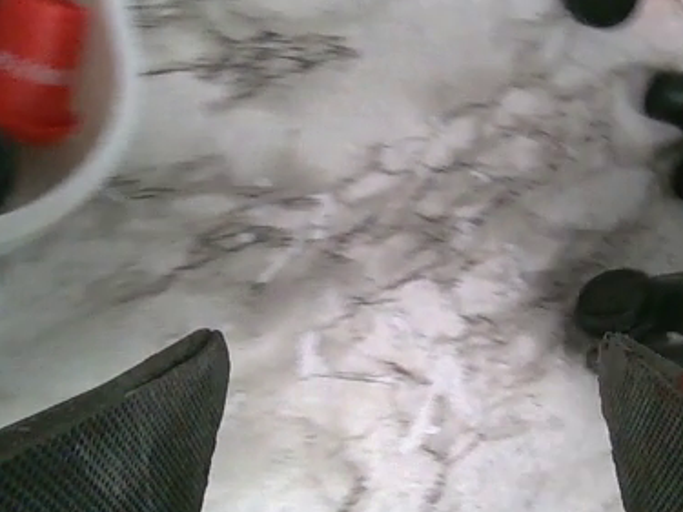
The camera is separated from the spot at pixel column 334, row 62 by 30.4 cm.
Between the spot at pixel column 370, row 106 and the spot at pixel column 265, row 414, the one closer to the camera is the spot at pixel column 265, row 414.
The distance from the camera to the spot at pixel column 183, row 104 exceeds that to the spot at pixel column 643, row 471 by 16.3 cm.
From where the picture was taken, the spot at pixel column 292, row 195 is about 28.3 cm away.
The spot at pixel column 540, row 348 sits 30.5 cm from the camera.
